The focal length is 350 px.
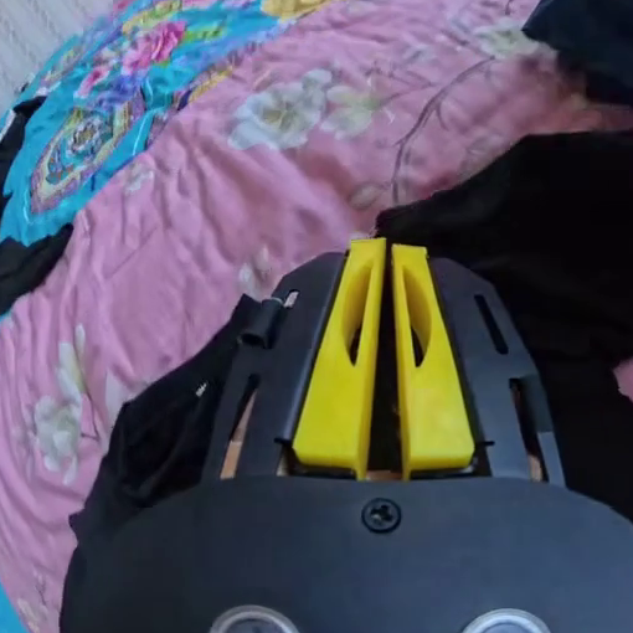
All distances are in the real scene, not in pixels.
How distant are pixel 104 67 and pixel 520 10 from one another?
98.9 centimetres

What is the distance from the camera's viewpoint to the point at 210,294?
351mm

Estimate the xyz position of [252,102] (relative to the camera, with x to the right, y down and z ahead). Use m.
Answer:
(-0.098, -0.275, 0.407)

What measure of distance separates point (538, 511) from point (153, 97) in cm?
73.1

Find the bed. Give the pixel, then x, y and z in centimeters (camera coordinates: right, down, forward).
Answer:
(205, 180), at (-13.7, -15.3, 38.9)

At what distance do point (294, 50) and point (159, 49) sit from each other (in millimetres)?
427

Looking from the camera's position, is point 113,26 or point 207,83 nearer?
point 207,83

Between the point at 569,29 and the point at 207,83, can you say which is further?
the point at 207,83

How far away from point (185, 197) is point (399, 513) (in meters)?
0.417

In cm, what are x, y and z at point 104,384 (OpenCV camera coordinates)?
(-23.9, 8.4, 36.6)

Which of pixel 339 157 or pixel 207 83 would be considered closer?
pixel 339 157

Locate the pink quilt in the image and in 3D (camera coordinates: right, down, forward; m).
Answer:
(267,194), at (-0.054, -0.124, 0.350)

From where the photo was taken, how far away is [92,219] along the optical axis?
18.21 inches

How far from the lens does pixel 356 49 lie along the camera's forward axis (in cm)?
38.0

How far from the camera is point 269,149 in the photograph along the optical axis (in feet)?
1.199

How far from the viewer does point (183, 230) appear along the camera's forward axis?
38.0 cm

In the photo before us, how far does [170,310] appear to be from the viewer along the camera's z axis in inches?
14.23

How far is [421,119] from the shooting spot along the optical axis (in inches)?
12.27

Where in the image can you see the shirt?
(588, 242)

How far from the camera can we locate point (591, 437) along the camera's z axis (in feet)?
0.619
